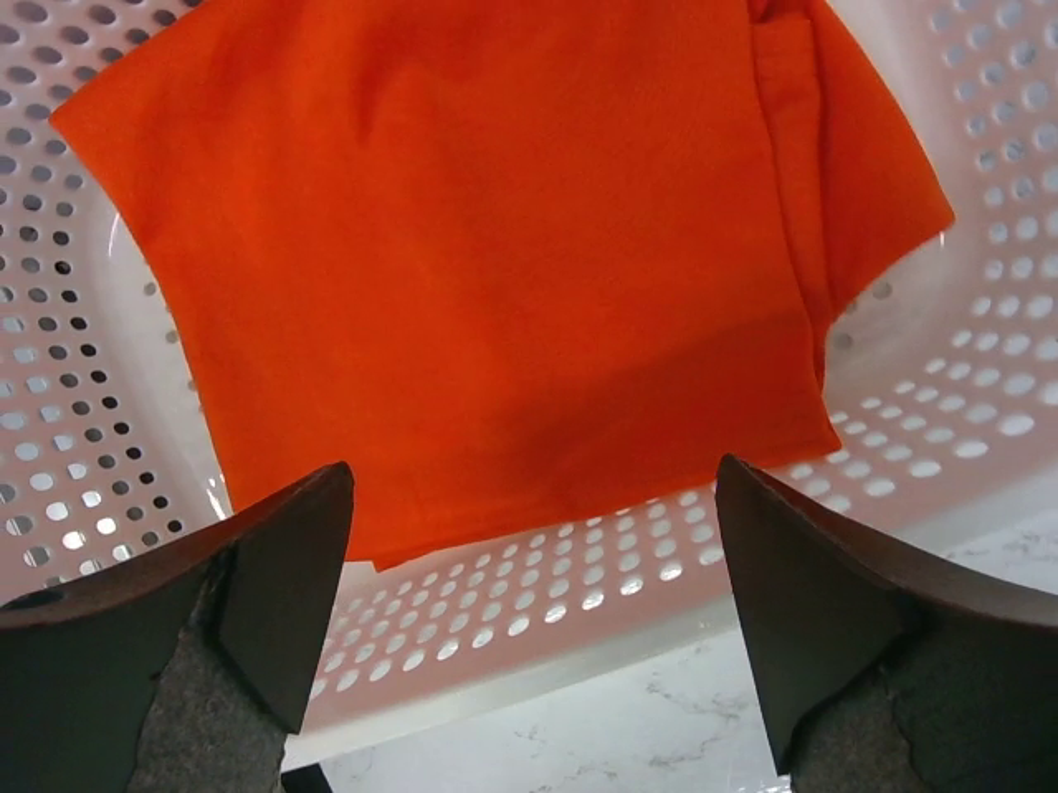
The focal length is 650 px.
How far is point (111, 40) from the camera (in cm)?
21.0
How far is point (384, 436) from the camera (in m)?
0.237
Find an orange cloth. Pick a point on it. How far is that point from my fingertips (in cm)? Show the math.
Where the fingertips would meet: at (531, 480), depth ≈ 14.9 cm
Orange cloth: at (519, 256), depth ≈ 21.8 cm
Forward = object depth - fingertip depth = 21.8 - 14.9 = 6.9 cm
Right of the fingertips ≈ -0.5 cm
Down from the fingertips ≈ -6.7 cm
Distance = √(forward² + right² + down²) = √(6.9² + (-0.5)² + (-6.7)²) = 9.6 cm
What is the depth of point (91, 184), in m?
0.240
